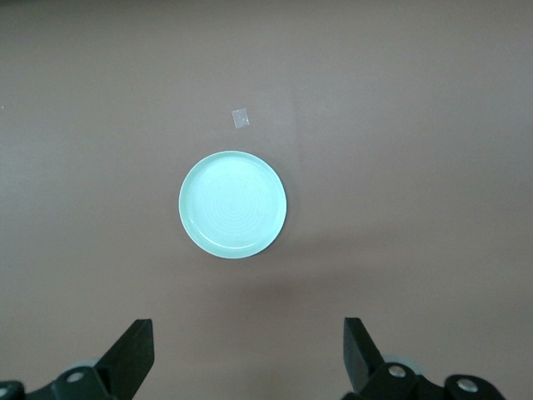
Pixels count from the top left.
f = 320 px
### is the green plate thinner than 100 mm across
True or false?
False.

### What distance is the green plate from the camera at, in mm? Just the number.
558

